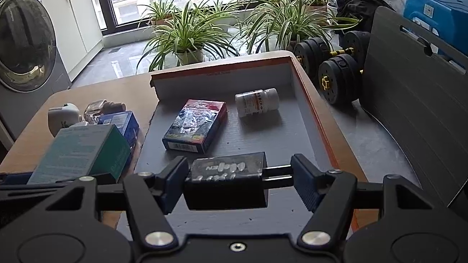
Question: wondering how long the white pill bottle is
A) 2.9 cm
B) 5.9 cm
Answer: B

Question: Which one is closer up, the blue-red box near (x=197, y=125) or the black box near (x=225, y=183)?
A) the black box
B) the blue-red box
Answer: A

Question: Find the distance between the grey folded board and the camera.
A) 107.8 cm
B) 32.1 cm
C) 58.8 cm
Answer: C

